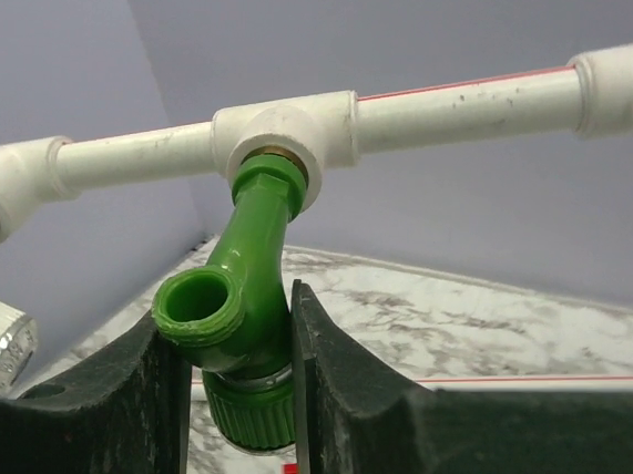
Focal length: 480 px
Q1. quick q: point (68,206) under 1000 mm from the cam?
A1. yep

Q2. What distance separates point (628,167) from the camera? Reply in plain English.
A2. Around 558 mm.

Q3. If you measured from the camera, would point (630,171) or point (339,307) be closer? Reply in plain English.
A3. Point (630,171) is closest.

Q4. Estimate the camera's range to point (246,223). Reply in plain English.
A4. Point (246,223) sits about 142 mm away.

